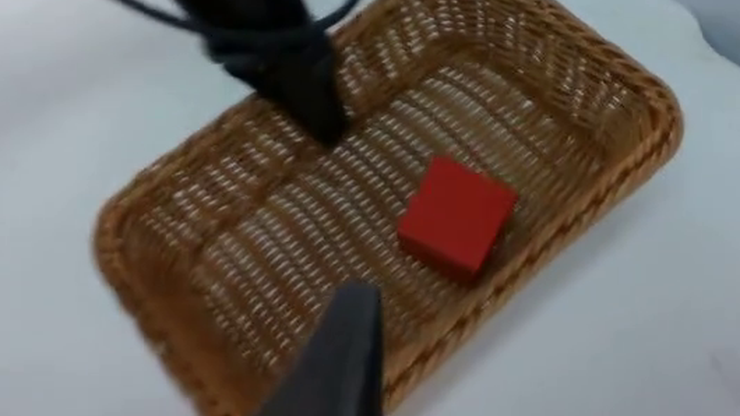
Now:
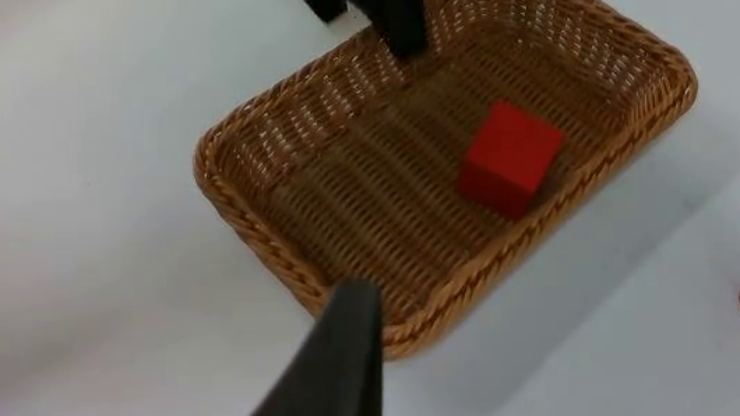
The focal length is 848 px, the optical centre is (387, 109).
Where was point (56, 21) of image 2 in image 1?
[77, 162]
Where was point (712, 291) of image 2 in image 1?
out of view
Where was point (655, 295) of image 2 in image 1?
out of view
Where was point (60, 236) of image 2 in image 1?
[67, 392]
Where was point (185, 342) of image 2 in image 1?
out of view
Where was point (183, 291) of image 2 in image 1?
out of view
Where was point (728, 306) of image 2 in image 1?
out of view
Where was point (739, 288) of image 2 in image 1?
out of view
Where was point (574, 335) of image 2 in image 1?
out of view
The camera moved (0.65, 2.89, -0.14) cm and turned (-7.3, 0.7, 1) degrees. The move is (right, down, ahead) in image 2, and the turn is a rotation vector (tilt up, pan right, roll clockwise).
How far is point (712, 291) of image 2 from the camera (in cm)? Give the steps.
Same point in image 1: out of view, so can't triangulate
Estimated depth ≈ 54.5 cm
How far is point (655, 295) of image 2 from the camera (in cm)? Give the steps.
Same point in image 1: out of view, so can't triangulate
Estimated depth ≈ 54.3 cm
